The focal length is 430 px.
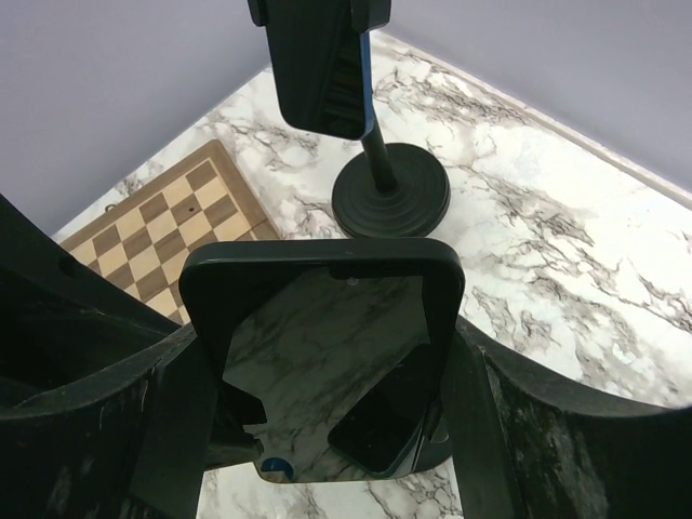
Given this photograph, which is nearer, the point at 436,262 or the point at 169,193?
the point at 436,262

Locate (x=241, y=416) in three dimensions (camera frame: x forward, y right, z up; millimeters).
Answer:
(146, -37, -53)

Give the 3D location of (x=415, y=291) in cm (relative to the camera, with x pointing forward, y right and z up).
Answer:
(10.4, 1.6, -0.7)

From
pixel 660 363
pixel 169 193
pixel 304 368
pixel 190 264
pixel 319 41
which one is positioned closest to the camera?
pixel 190 264

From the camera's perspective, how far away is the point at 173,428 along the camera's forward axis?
103 millimetres

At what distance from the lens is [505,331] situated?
1.079 ft

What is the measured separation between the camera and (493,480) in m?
0.086

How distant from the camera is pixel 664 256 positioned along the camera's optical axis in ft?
1.056

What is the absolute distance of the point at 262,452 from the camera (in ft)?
0.531

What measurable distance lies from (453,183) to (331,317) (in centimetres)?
31.9

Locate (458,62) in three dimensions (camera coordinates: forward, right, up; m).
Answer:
(0.464, 0.121, 0.220)

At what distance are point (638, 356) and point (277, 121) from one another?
1.389ft

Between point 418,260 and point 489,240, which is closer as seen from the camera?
point 418,260

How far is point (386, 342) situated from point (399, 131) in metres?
0.364

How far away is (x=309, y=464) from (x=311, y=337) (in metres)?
0.082

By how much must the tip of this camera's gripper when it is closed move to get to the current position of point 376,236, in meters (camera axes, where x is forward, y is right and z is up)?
(0.233, 0.031, 0.043)

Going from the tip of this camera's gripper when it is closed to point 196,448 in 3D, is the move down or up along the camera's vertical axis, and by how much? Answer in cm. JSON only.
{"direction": "down", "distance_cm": 3.2}

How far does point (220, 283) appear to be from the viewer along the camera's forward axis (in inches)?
3.97

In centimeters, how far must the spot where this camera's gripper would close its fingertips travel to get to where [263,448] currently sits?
5.9

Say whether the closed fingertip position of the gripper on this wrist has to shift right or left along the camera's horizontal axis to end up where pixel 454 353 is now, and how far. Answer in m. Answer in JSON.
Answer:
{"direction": "right", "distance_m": 0.035}

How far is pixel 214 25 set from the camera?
1.714 ft

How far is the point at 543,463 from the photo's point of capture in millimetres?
62

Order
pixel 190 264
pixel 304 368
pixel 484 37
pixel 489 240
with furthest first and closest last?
pixel 484 37 > pixel 489 240 > pixel 304 368 > pixel 190 264

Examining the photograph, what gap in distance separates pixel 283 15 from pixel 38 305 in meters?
0.193

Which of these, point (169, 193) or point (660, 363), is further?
point (169, 193)

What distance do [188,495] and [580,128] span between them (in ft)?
1.382

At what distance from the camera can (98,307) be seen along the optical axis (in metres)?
0.139
